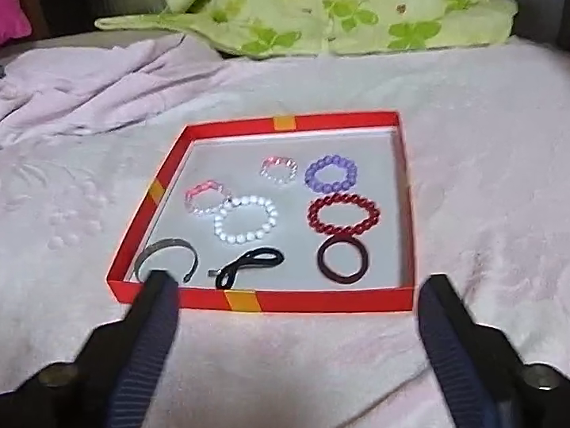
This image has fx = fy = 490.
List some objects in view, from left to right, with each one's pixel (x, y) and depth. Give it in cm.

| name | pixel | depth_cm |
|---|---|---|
| black cord bracelet | [263, 256] | 43.9 |
| red shallow box | [268, 156] | 57.3 |

